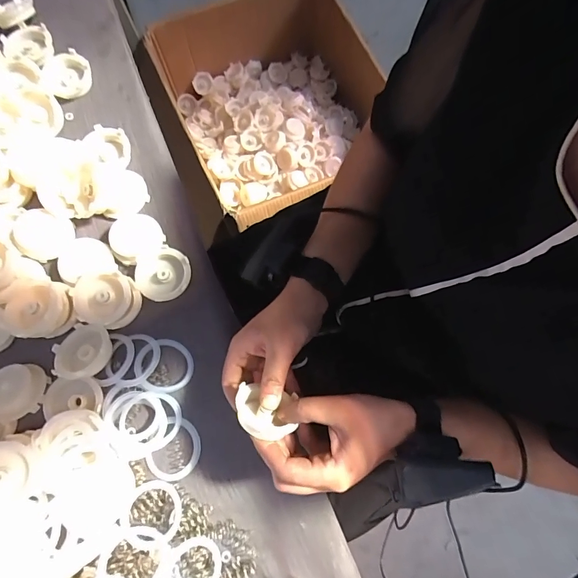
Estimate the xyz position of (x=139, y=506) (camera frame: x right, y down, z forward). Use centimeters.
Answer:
(-13.4, 19.6, 33.1)

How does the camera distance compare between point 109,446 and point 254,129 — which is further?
point 254,129

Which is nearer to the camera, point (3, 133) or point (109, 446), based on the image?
point (109, 446)

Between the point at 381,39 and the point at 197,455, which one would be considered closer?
the point at 197,455

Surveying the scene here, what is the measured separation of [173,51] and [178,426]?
90.7cm

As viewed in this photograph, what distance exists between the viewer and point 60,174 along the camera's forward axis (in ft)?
1.241

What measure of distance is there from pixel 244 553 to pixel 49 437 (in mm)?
204

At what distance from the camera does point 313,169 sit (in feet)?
2.860

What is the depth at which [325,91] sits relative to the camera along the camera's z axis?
3.232 feet

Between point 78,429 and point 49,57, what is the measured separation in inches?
16.07

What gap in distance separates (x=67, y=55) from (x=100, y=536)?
50.2cm

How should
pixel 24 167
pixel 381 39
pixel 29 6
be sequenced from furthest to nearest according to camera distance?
pixel 381 39, pixel 29 6, pixel 24 167

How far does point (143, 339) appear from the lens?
367 millimetres

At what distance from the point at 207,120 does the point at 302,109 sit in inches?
10.10

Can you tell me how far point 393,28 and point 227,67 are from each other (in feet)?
2.429

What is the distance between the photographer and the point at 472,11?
0.230m

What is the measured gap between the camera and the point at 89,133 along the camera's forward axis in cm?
40.0

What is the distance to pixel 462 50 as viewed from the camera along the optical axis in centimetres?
24.5

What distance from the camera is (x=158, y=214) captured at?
400 mm

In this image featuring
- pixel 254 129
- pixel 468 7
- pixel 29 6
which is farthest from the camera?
pixel 254 129

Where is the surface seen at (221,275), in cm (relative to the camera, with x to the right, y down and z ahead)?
(-10.7, -2.1, 58.5)

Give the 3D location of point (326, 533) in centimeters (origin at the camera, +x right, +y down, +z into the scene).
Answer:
(3.5, 22.8, 34.3)

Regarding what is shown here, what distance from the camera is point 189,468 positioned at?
0.344 meters
